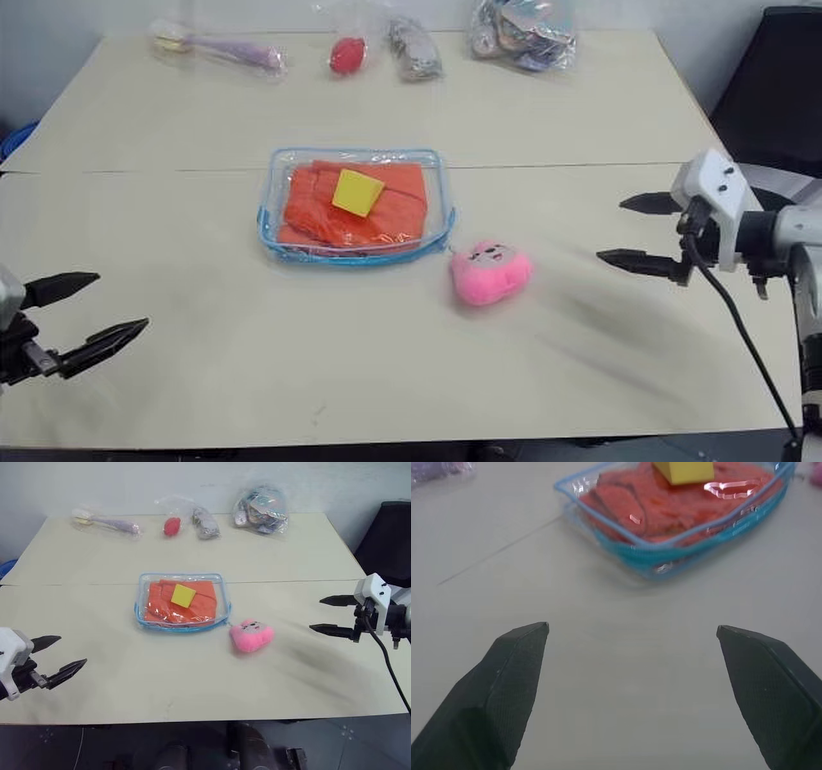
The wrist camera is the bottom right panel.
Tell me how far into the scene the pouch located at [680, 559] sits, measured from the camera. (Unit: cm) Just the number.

22.9

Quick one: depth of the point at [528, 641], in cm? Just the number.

8.1

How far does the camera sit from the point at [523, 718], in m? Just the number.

0.074

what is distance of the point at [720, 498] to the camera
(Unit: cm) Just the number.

25.8

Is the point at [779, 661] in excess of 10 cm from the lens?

No

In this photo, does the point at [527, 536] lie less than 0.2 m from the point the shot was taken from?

No

